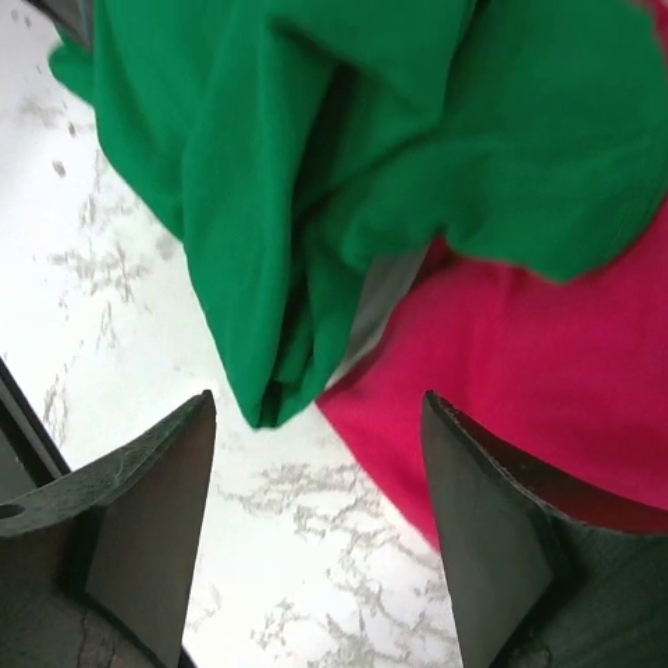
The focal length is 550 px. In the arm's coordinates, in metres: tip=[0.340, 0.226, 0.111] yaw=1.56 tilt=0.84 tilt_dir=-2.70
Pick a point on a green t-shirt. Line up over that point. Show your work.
Green t-shirt: at (341, 167)
Going straight down, the gripper lands at: (402, 364)
Gap right in the picture: about -0.006 m
Gap up in the picture: about 0.070 m
Picture right, in the arm's axes = (cos(yaw), sin(yaw)) = (cos(1.56), sin(1.56)) = (0.011, 1.000)
Picture up, in the arm's axes = (-sin(yaw), cos(yaw)) = (-1.000, 0.011)
Move = gap right * picture right + gap up * picture up = -0.006 * (0.011, 1.000) + 0.070 * (-1.000, 0.011) = (-0.070, -0.005) m
New position = tip + move = (0.340, 0.226) + (-0.070, -0.005) = (0.270, 0.221) m
Distance to move = sqrt((-0.070)^2 + (-0.005)^2) = 0.070 m
Lined up already (within 0.02 m)? 0.070 >= 0.02, so no
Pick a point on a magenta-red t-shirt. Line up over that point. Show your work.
Magenta-red t-shirt: at (578, 362)
Going straight down, the gripper lands at: (402, 364)
Gap right in the picture: about 0.064 m
Gap up in the picture: about 0.008 m
Picture right, in the arm's axes = (cos(yaw), sin(yaw)) = (cos(1.56), sin(1.56)) = (0.011, 1.000)
Picture up, in the arm's axes = (-sin(yaw), cos(yaw)) = (-1.000, 0.011)
Move = gap right * picture right + gap up * picture up = 0.064 * (0.011, 1.000) + 0.008 * (-1.000, 0.011) = (-0.007, 0.064) m
New position = tip + move = (0.340, 0.226) + (-0.007, 0.064) = (0.333, 0.290) m
Distance to move = sqrt((-0.007)^2 + 0.064^2) = 0.064 m
Lined up already (within 0.02 m)? 0.064 >= 0.02, so no
